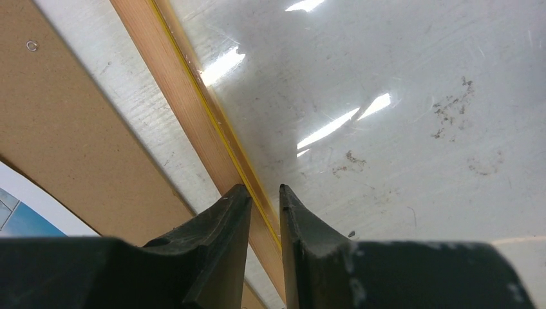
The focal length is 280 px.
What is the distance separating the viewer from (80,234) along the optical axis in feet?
0.574

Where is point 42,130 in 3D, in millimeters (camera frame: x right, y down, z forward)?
(-122, -15, 147)

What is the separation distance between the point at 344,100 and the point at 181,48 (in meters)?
0.093

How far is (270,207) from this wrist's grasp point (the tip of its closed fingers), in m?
0.033

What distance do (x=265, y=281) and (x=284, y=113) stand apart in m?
0.120

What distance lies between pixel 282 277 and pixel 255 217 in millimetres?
51

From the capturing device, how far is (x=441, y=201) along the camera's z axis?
0.188m

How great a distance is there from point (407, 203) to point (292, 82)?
11.2 cm

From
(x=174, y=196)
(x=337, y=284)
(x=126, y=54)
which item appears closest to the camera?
(x=337, y=284)

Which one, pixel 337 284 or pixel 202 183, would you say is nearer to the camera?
pixel 337 284

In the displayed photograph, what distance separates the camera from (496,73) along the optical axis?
16.2 centimetres

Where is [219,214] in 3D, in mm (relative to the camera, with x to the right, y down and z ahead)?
(-18, 20, 98)

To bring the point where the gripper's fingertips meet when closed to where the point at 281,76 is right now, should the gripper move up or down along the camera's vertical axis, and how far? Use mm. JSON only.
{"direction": "up", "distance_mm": 62}

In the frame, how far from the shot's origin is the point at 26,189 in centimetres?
15.7

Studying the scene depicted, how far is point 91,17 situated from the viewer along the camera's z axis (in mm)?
136

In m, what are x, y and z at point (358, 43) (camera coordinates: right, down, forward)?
(0.047, -0.062, 0.150)

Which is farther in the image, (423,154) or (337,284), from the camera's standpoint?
(423,154)

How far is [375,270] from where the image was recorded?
3.1 cm

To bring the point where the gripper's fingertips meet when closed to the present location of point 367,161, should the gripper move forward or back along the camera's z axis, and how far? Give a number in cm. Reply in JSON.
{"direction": "forward", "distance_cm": 2.4}

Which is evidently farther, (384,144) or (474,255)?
(384,144)

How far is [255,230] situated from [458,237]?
0.146 m

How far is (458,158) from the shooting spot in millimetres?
178

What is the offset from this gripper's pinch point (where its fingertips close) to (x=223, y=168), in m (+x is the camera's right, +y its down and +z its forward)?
(-0.023, -0.011, 0.015)

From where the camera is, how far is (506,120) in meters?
0.172

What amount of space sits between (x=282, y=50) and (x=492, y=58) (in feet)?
0.401

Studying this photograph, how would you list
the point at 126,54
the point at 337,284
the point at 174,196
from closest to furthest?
the point at 337,284 < the point at 126,54 < the point at 174,196

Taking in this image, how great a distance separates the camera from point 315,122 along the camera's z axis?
163 millimetres
